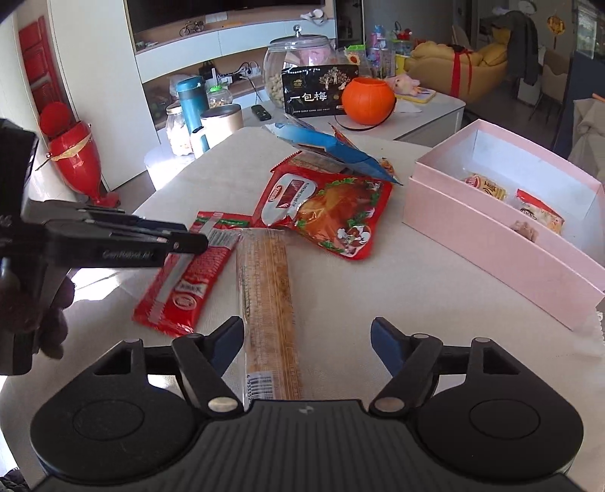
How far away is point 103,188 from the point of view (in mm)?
1304

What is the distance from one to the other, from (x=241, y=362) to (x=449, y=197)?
195 mm

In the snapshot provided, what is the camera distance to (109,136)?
1254 mm

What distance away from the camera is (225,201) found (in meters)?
0.305

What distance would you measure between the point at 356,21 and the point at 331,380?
302.1 centimetres

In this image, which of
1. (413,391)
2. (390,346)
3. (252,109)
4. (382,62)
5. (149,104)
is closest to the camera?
(413,391)

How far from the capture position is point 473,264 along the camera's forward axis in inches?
8.37

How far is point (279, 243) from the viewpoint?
8.49 inches

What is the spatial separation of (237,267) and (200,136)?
40.8 centimetres

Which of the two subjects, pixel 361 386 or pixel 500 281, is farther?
pixel 500 281

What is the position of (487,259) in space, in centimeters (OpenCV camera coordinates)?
(15.0, 0.4, 19.9)

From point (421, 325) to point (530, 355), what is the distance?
9.4 cm

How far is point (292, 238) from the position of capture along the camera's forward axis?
0.824 feet

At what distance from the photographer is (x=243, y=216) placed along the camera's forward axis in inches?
10.40

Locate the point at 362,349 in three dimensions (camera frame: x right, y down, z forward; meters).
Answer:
(0.036, 0.061, 0.174)

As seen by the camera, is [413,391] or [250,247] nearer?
[413,391]

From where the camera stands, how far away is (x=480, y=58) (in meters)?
1.214
